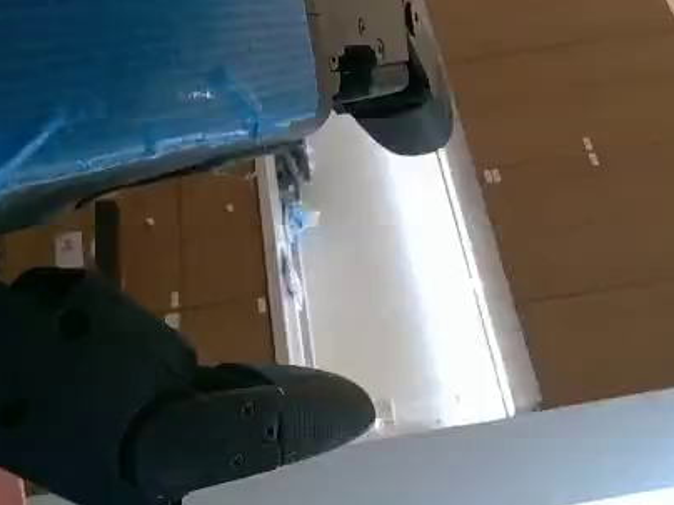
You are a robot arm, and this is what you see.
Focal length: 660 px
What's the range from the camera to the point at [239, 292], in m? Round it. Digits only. 2.2
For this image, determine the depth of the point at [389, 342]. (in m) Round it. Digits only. 2.3
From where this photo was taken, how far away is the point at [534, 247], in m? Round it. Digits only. 2.1
